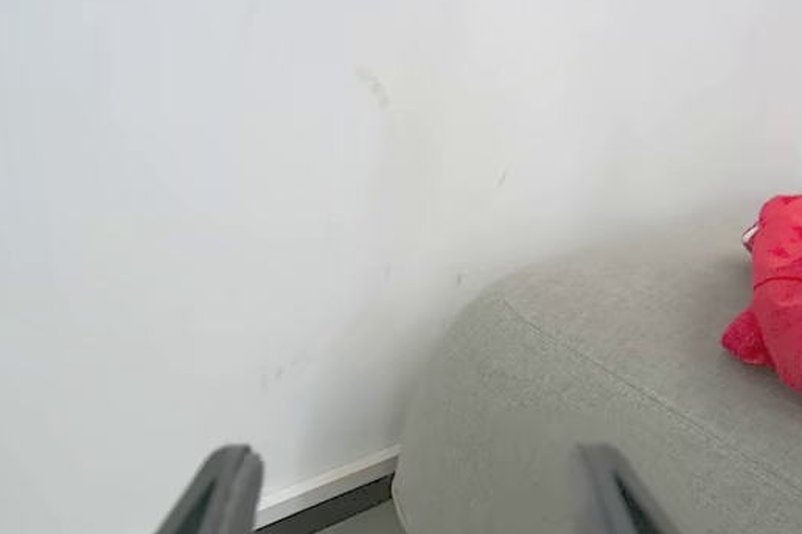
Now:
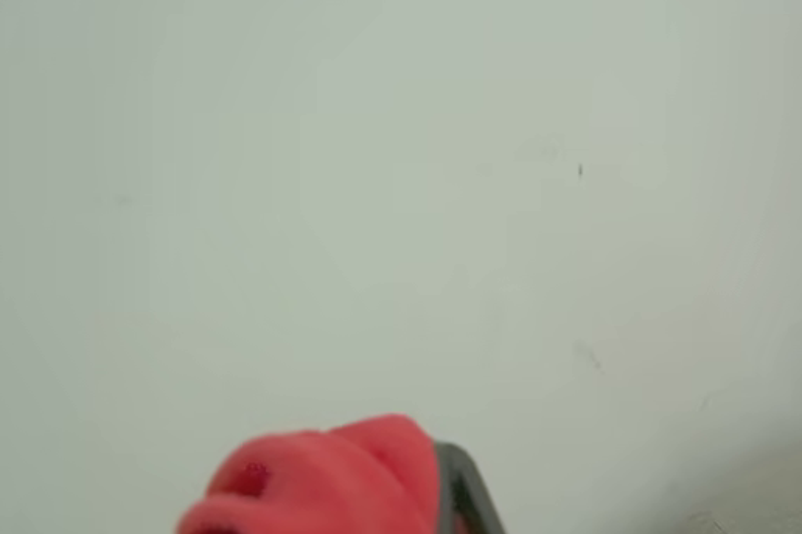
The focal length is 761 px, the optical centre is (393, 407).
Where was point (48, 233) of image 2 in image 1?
out of view
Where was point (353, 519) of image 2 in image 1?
moved
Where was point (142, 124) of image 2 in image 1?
out of view
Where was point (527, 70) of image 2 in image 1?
out of view
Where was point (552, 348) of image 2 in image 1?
[331, 68]
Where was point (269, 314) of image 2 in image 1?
out of view
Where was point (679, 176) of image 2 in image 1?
out of view
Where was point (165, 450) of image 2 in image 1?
out of view
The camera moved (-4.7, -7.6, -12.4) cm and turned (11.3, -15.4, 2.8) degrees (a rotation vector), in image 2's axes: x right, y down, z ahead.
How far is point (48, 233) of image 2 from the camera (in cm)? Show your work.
In image 1: out of view, so can't triangulate
Depth ≈ 45.6 cm
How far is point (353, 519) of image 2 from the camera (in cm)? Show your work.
In image 1: it moved, so can't triangulate
Depth ≈ 8.0 cm
